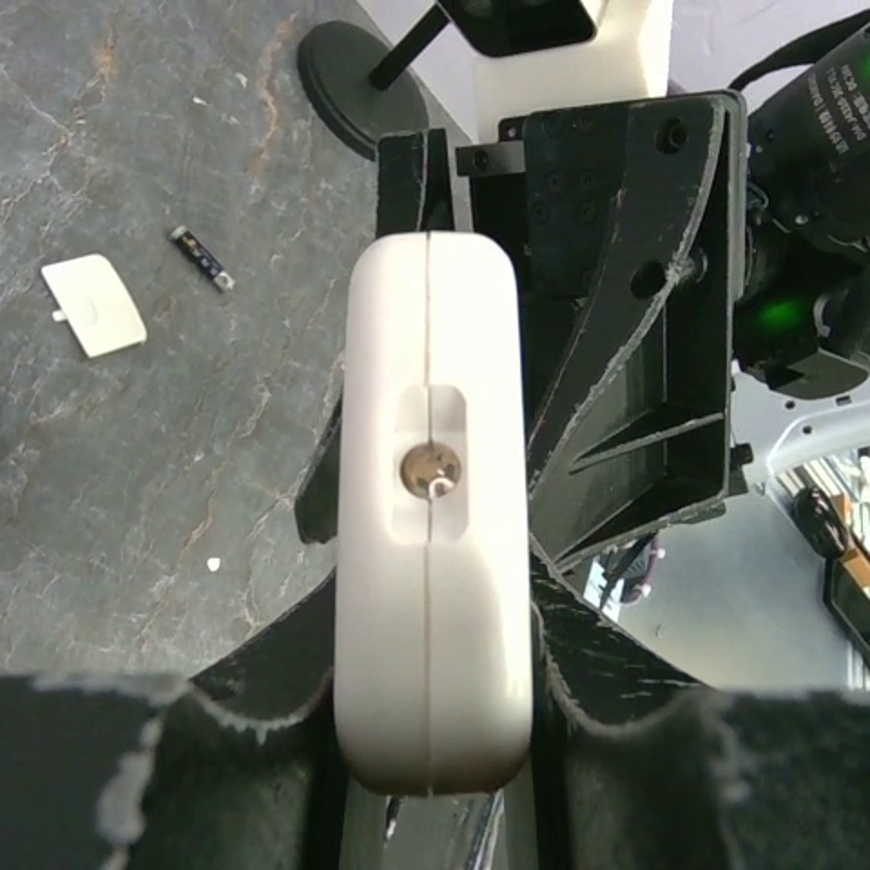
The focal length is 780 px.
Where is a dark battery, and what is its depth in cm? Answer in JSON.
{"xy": [200, 258], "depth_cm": 43.7}
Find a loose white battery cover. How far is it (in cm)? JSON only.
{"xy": [95, 305], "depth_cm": 38.3}
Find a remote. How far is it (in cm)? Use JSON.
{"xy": [434, 599], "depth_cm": 6.9}
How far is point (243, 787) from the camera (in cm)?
4.4
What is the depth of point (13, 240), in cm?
36.8
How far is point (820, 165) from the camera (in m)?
0.237
